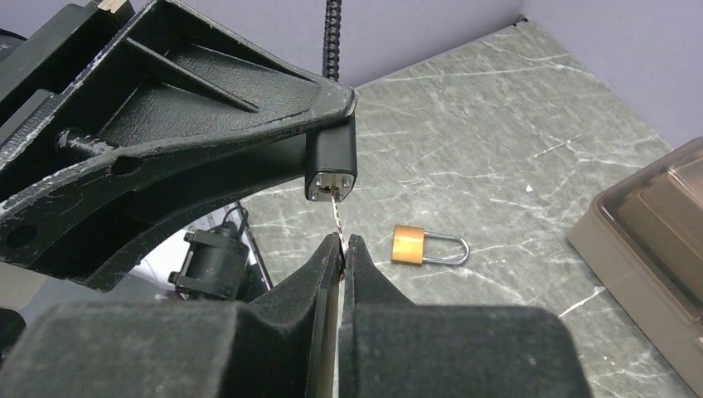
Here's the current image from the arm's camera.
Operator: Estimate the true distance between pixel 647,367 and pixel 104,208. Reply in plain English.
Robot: Going straight from pixel 647,367 to pixel 104,208 covers 62.1 cm.
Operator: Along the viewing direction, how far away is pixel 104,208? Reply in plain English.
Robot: The estimated depth of pixel 104,208 from the camera is 14.2 cm.
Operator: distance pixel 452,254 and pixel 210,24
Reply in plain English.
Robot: Taking depth into account, pixel 452,254 and pixel 210,24 are 47.9 cm apart.
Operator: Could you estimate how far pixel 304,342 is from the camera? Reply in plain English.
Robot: From where the picture was taken, pixel 304,342 is about 5.2 cm away.
